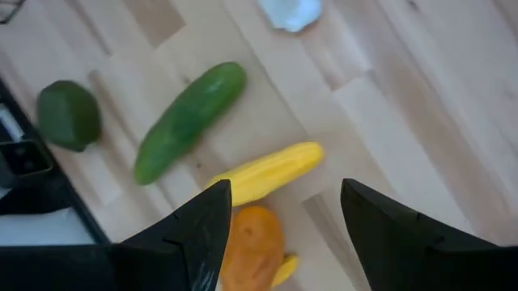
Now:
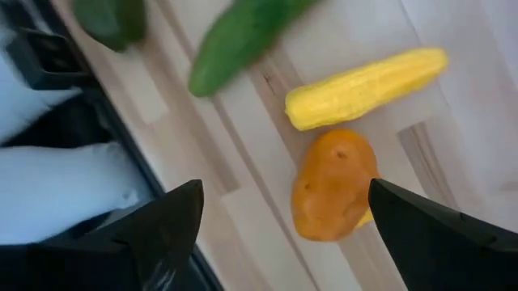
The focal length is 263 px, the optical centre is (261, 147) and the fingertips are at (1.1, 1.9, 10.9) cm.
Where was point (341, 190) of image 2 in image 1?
[251, 259]
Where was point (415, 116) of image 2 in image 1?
[312, 190]
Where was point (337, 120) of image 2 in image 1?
[245, 201]
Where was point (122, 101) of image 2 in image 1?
[84, 187]
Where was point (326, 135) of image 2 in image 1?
[239, 213]
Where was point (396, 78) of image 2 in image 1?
[287, 167]
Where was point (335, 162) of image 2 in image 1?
[244, 236]
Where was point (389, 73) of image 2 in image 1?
[282, 164]
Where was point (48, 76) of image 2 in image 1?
[18, 178]
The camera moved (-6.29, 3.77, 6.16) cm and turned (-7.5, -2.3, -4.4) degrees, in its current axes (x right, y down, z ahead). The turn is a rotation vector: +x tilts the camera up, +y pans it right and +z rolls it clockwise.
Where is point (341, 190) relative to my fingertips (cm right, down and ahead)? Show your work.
Match in image 1: (251, 259)
Lens distortion: small
Without the rotation = (251, 259) rotated by (7.5, 2.3, 4.4) degrees = (255, 220)
Parallax in x = 255 - 341 = -86 px
Pixels from centre = 255 - 261 = -6 px
Depth = (focal length * move right - pixels from centre * move ahead) / parallax = (263 * (-6.29) - (-6) * 6.16) / (-86) = (-1654.27 - (-36.96)) / (-86) = -1617.31 / (-86) = 18.8 cm
Right of the camera = (x - centre x) * depth / focal length = (341 - 261) * 18.8 / 263 = 5.7 cm
Down from the camera = (y - centre y) * depth / focal length = (190 - 147) * 18.8 / 263 = 3.1 cm
Offset = (right, down, depth) - fingertips = (5.7, 3.1, 18.8) - (1.1, 1.9, 10.9) = (4.6, 1.2, 7.9) cm
Between the fingers? no
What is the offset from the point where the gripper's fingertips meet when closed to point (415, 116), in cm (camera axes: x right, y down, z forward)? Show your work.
Match in image 1: (312, 190)
Lens distortion: small
Without the rotation = (312, 190) rotated by (7.5, 2.3, 4.4) degrees = (320, 160)
Parallax in x = 320 - 415 = -95 px
Pixels from centre = 320 - 261 = 59 px
Depth = (focal length * move right - pixels from centre * move ahead) / parallax = (263 * (-6.29) - 59 * 6.16) / (-95) = (-1654.27 - 363.44) / (-95) = -2017.71 / (-95) = 21.2 cm
Right of the camera = (x - centre x) * depth / focal length = (415 - 261) * 21.2 / 263 = 12.4 cm
Down from the camera = (y - centre y) * depth / focal length = (116 - 147) * 21.2 / 263 = -2.5 cm
Offset = (right, down, depth) - fingertips = (12.4, -2.5, 21.2) - (1.1, 1.9, 10.9) = (11.3, -4.4, 10.3) cm
Between the fingers? no
